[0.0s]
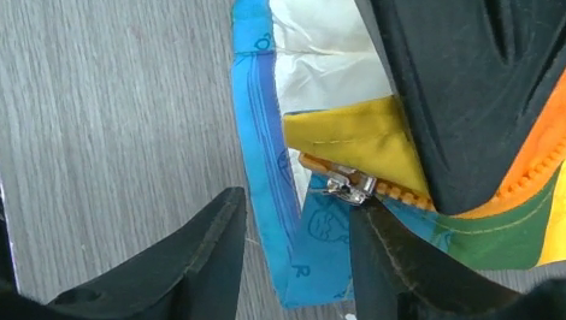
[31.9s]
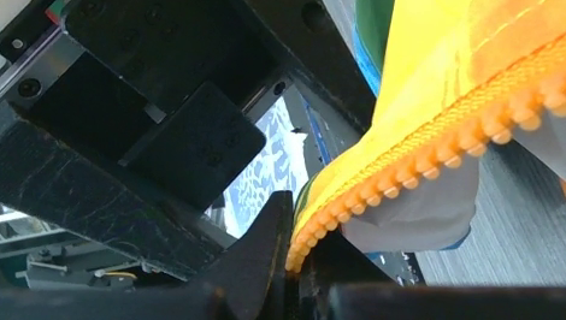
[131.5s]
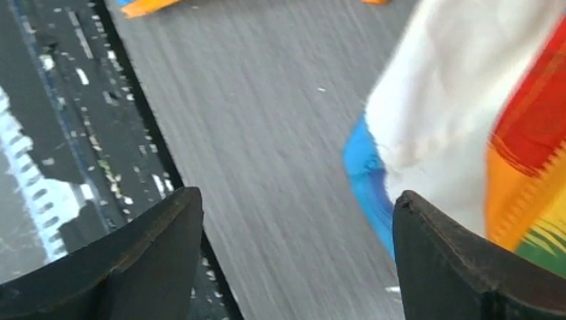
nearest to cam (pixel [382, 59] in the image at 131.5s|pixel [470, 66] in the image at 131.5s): Pixel [470, 66] in the image at 131.5s.
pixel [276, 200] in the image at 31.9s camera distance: 133mm.
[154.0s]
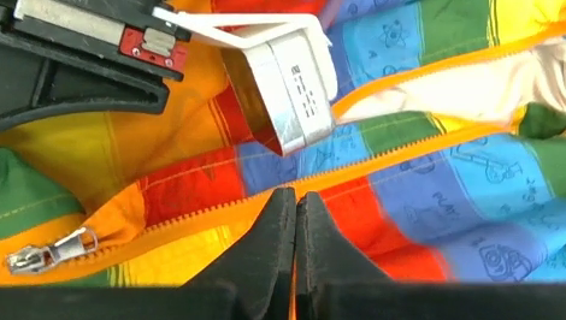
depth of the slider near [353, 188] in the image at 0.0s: 128mm.
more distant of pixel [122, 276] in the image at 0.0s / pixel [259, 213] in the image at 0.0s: Pixel [259, 213] in the image at 0.0s.
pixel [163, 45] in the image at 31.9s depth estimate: 147mm.
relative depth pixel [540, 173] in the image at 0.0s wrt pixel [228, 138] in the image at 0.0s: -120mm.
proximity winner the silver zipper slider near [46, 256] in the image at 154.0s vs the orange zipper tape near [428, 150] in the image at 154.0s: The silver zipper slider.
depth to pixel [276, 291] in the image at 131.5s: 305mm.
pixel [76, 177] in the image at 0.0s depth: 241mm.
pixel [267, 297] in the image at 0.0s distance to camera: 253mm.
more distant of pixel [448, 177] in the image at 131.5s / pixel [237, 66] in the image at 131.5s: Pixel [237, 66] in the image at 131.5s.
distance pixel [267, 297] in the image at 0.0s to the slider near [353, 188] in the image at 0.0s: 140mm.
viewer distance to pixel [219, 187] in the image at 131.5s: 313mm.
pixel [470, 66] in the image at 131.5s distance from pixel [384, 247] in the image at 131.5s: 103mm.
